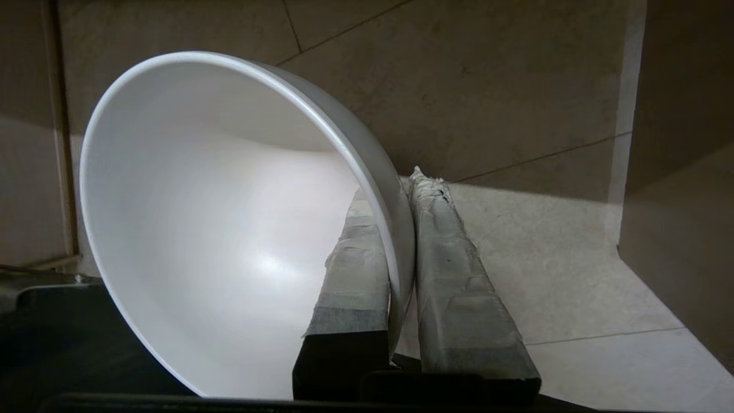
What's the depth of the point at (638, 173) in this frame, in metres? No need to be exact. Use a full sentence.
Along the camera's viewing axis, the point at (638, 173) is 0.52 metres out.
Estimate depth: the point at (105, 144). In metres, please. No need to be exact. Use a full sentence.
The z-distance from the camera to the point at (105, 144) is 0.12 metres.
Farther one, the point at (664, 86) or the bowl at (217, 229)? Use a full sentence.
Out of the point at (664, 86) and the bowl at (217, 229), the one further from the camera is the point at (664, 86).
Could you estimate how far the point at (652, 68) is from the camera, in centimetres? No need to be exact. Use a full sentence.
The point at (652, 68) lies at roughly 49 centimetres from the camera.
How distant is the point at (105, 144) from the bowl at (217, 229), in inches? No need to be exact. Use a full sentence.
Going straight from the bowl at (217, 229) to the point at (105, 144) covers 2 inches.
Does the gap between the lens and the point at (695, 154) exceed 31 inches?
nope
